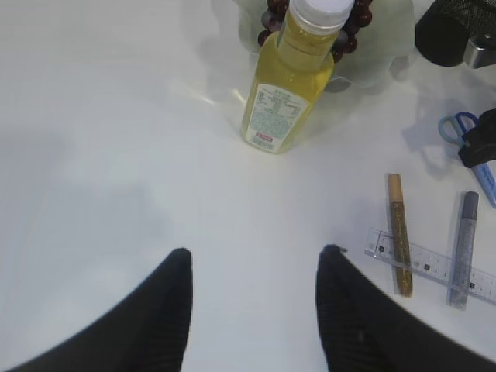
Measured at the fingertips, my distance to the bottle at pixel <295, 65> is 21 centimetres.
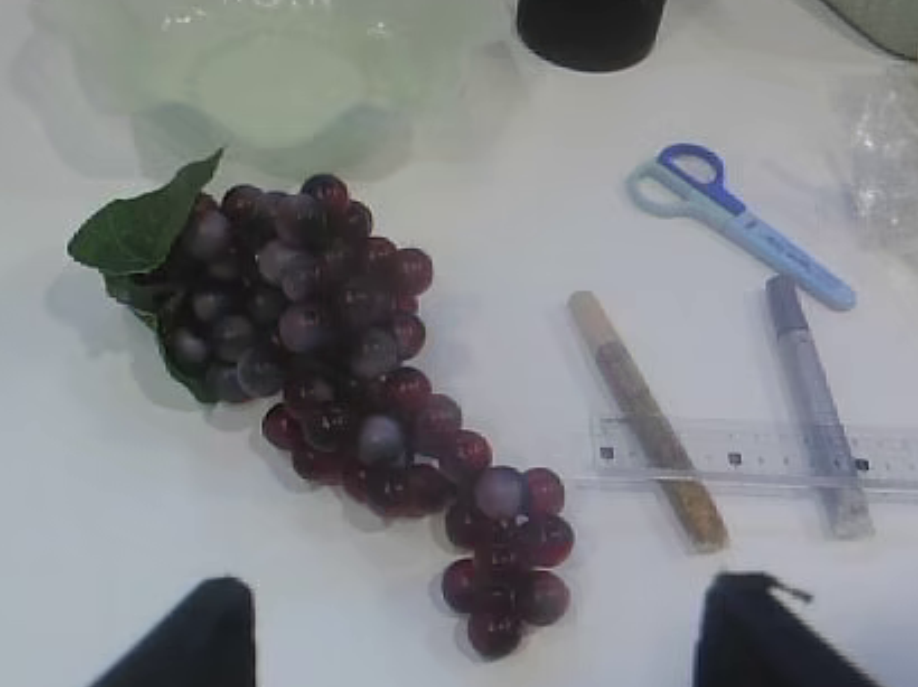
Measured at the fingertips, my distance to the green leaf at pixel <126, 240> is 33 centimetres.
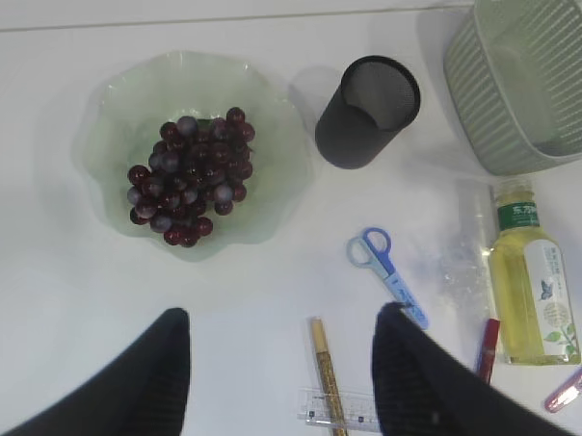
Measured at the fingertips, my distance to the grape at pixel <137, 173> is 33 centimetres.
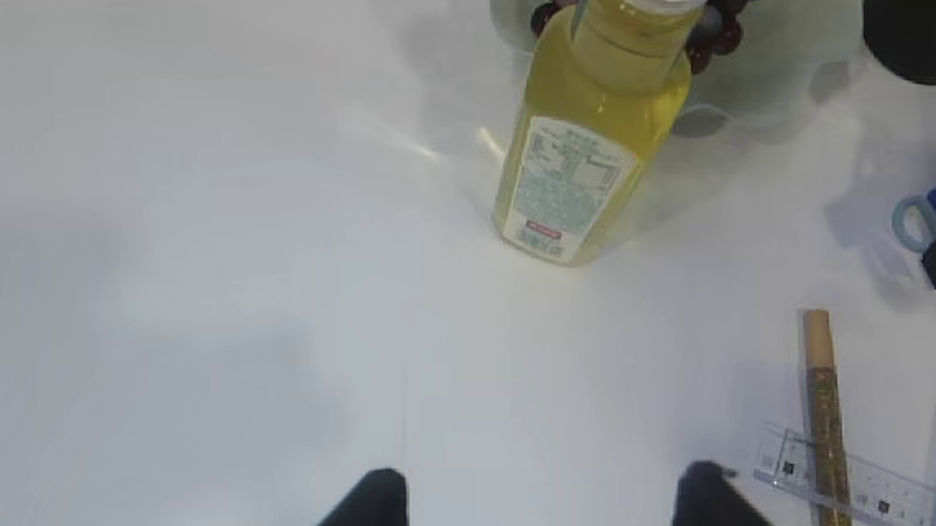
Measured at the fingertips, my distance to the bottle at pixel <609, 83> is 21 centimetres.
